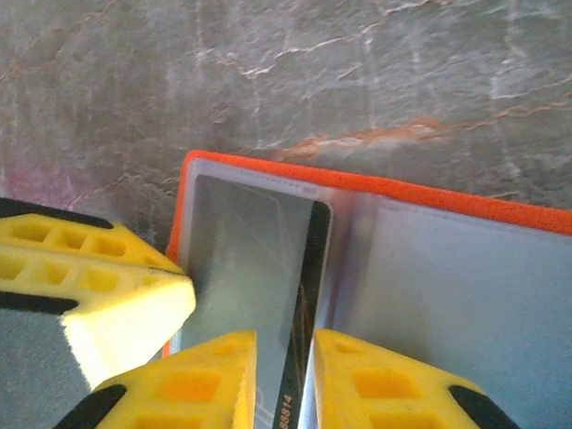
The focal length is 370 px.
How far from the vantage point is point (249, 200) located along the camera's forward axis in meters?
0.11

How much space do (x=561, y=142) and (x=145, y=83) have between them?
141mm

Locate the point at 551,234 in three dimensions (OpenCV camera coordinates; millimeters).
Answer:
(57, 4, 77)

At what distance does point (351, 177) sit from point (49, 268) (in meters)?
0.09

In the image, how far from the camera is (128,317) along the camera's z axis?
0.10 metres

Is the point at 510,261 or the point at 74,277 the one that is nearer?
the point at 510,261

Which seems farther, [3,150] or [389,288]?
[3,150]

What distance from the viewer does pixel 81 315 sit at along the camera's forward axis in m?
0.09

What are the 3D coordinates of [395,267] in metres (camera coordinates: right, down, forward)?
(0.028, 0.013, 0.093)

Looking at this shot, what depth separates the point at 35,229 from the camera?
118mm

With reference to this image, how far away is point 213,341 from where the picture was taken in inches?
3.23

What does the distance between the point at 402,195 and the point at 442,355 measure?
0.131 ft

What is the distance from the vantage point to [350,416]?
2.21 inches

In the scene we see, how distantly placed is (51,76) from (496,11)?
201mm

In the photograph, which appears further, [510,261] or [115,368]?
[115,368]

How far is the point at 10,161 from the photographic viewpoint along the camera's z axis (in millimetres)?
217

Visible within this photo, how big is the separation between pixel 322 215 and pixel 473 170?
0.04 metres

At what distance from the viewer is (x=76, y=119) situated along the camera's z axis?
17.6 cm

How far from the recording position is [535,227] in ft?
0.26

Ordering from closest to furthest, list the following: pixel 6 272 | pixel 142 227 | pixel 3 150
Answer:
pixel 6 272 < pixel 142 227 < pixel 3 150

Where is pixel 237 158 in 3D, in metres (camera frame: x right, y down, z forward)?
(-0.016, -0.019, 0.122)

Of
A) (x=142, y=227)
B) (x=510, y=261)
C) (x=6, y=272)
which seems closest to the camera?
(x=510, y=261)
